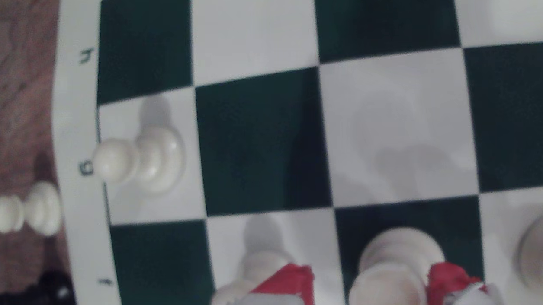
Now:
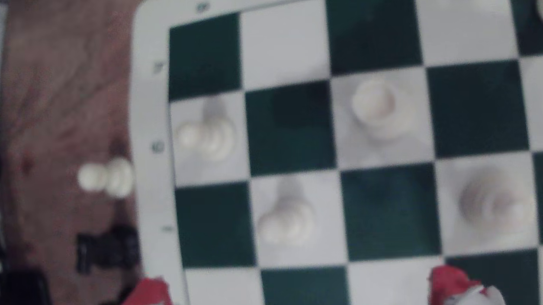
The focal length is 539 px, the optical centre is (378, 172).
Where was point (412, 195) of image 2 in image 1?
[444, 245]
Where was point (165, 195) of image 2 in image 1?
[99, 235]
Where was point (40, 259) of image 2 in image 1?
out of view
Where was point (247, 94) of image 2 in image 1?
[198, 91]
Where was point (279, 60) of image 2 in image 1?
[243, 40]
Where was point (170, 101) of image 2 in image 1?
[100, 103]
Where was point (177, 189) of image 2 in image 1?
[112, 228]
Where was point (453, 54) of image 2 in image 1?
[504, 29]
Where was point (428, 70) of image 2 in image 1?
[468, 53]
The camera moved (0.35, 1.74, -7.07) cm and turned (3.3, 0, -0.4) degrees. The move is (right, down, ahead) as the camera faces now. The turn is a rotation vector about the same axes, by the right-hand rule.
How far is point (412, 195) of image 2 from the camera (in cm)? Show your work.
Match in image 1: (444, 245)
Lens distortion: small
With the camera's turn undone = (444, 245) rotated by (-3.3, 0, 0.4) degrees = (444, 277)
Disparity in y = 277 − 195 = 82 px
Pixels from centre = 277 − 172 = 105 px
Depth = (focal length × move down − pixels from centre × move ahead) / disparity = (539 × 1.74 − 105 × (-7.07)) / 82 = (937.86 − (-742.35)) / 82 = 1680.21 / 82 = 20.5 cm
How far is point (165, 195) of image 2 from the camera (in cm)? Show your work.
Match in image 1: (99, 235)
Lens distortion: too large to triangulate
Depth by eye ≈ 21.8 cm
